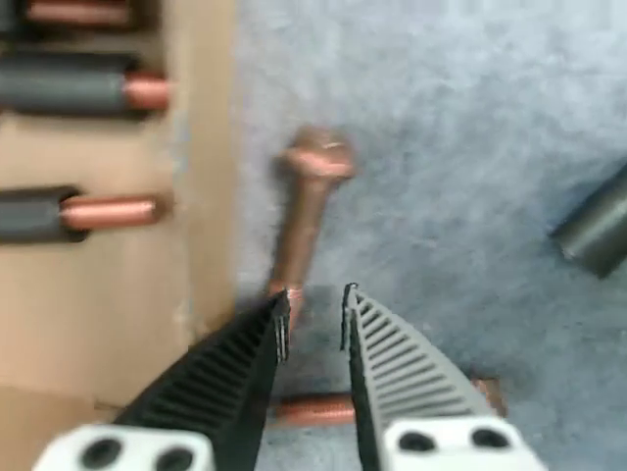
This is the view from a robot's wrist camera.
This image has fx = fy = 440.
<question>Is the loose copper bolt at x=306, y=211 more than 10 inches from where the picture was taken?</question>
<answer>No</answer>
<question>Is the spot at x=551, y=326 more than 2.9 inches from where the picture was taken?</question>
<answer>Yes</answer>
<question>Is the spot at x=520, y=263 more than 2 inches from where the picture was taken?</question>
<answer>Yes</answer>
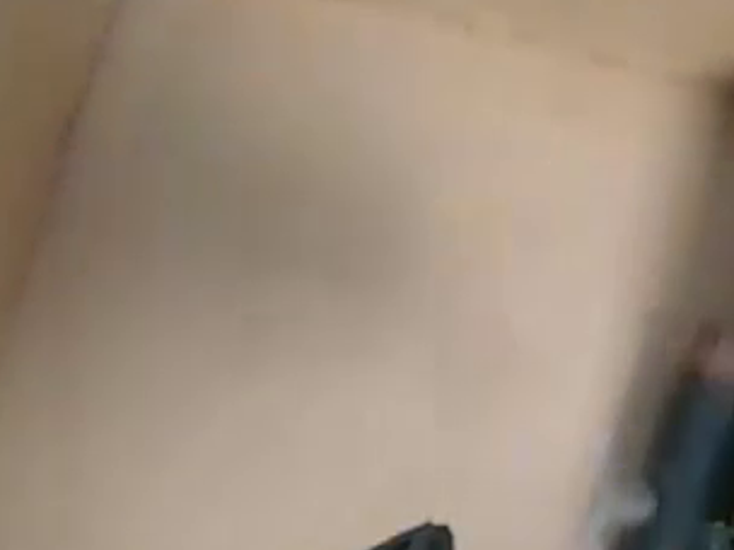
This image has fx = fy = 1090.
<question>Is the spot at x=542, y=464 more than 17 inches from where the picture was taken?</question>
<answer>No</answer>
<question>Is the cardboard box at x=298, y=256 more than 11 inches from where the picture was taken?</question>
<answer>No</answer>
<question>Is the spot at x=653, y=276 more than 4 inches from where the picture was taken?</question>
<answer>Yes</answer>
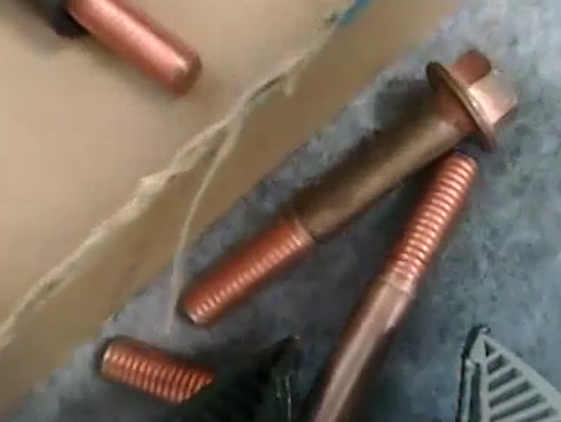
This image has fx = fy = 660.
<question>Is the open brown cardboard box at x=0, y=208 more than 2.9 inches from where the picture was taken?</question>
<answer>Yes</answer>
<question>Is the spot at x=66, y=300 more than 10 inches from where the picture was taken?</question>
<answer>No</answer>
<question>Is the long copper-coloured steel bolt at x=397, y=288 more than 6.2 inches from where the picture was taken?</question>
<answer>No</answer>
